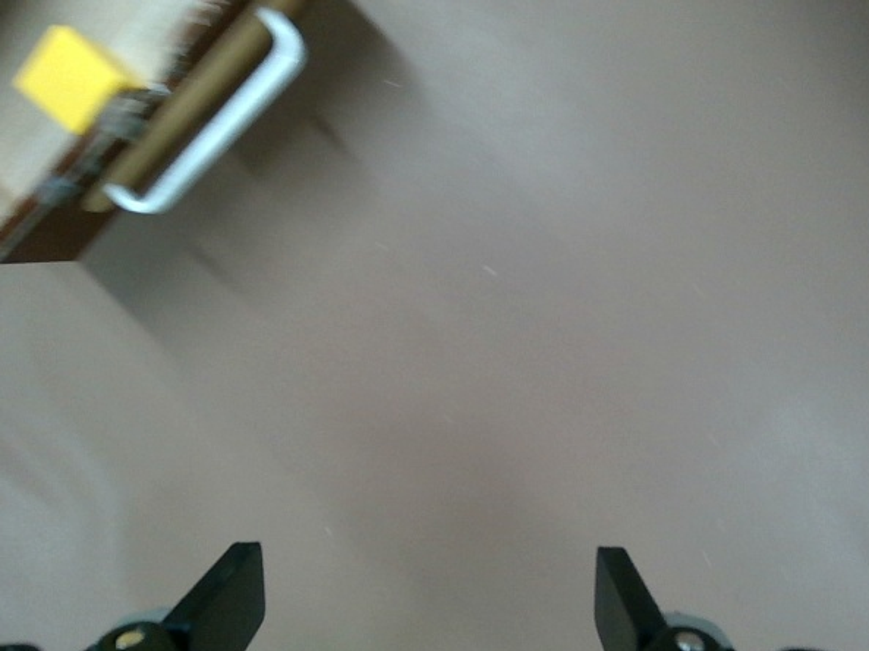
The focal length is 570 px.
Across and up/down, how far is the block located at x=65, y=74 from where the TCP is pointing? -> 24.7 centimeters left, 21.4 centimeters up
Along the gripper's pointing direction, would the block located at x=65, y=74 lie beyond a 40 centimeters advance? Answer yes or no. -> no
